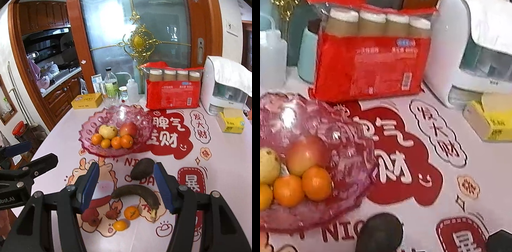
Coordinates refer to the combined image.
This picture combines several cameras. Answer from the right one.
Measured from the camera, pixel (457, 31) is 63.2 cm away.
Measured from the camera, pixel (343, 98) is 61.3 cm away.
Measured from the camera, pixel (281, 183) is 36.1 cm away.
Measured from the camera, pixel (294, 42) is 70.1 cm away.
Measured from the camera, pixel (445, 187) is 50.8 cm away.
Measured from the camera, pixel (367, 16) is 55.6 cm away.
